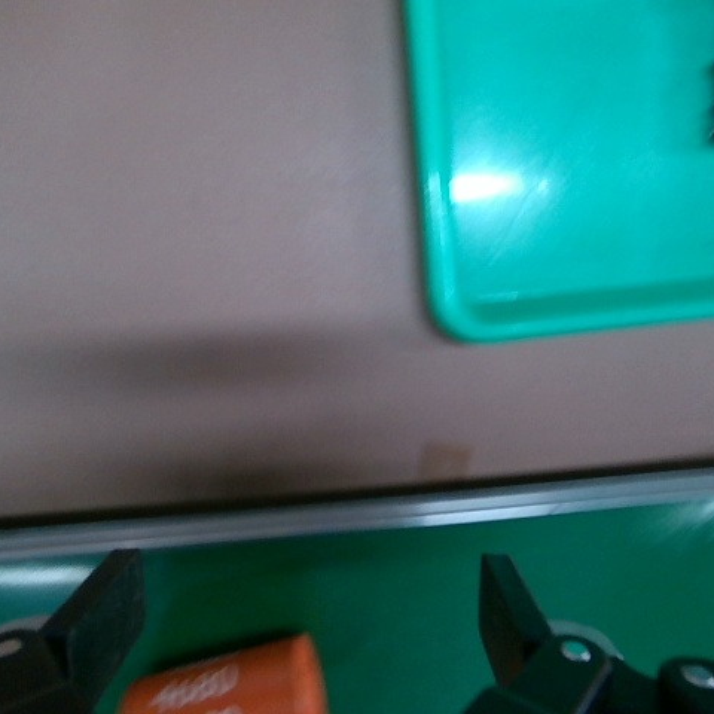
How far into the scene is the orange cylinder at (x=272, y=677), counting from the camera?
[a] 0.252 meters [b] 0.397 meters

a

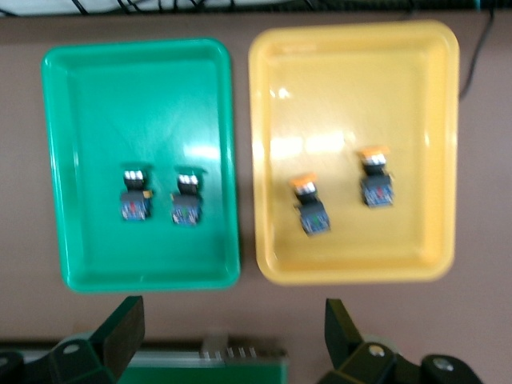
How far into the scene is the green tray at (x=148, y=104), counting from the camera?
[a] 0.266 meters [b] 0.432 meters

b

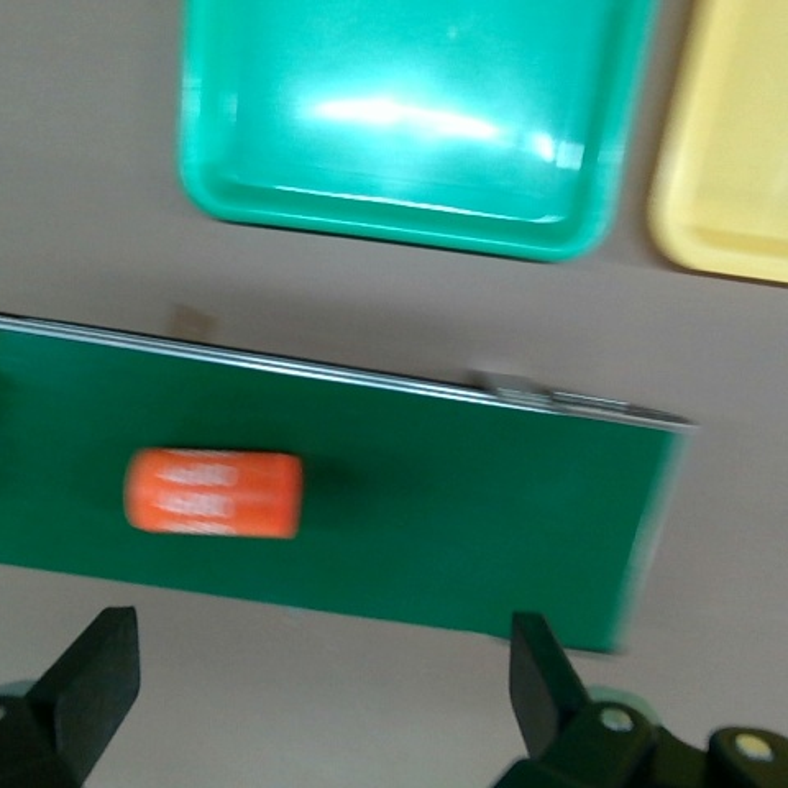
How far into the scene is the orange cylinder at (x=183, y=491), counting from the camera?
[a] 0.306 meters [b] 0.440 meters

a

